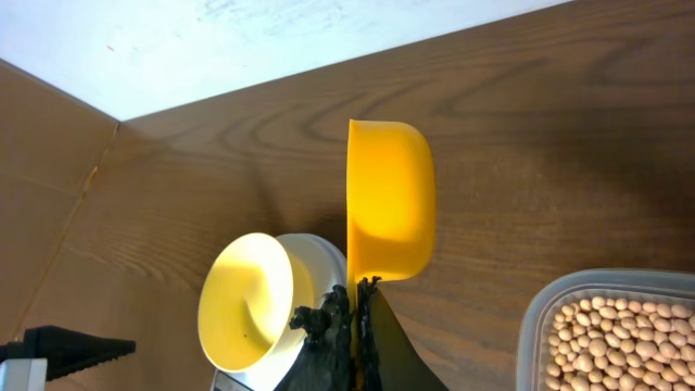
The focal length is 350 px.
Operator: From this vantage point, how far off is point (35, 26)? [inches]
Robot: 24.1 inches
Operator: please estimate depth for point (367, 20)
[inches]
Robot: 16.7 inches
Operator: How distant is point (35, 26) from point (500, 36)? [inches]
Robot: 29.8 inches
